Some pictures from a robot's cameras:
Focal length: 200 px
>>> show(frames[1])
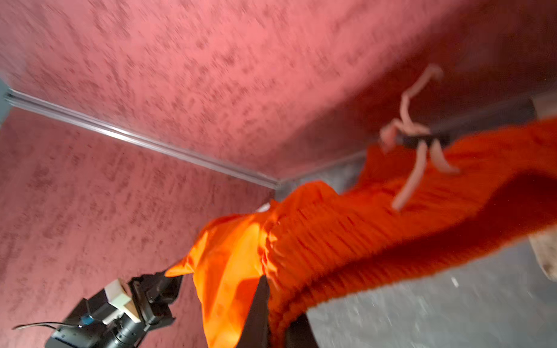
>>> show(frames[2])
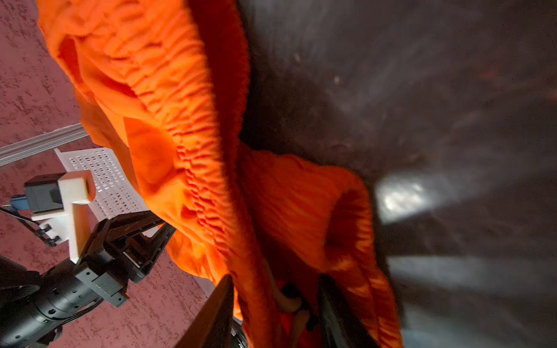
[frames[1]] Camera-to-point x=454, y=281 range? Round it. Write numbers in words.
thirty-six centimetres

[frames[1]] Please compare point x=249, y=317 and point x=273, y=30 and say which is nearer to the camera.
point x=249, y=317

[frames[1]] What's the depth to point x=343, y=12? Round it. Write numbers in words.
twenty-eight centimetres

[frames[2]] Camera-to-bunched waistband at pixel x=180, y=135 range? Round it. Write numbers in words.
seven centimetres

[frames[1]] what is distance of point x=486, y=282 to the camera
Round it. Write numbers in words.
thirty-three centimetres

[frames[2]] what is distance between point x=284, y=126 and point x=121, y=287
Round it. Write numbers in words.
twenty-seven centimetres

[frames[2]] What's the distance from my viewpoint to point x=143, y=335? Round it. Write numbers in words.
sixty-seven centimetres

